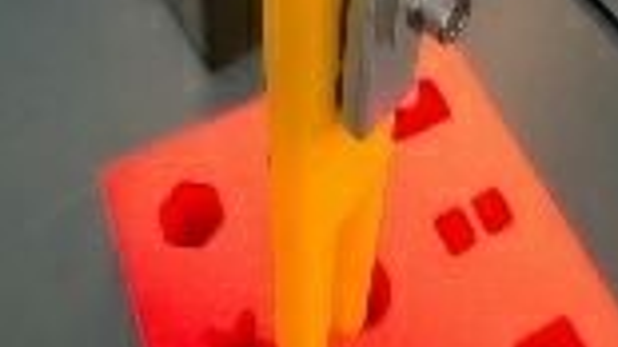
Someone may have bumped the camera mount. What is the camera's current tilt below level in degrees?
52 deg
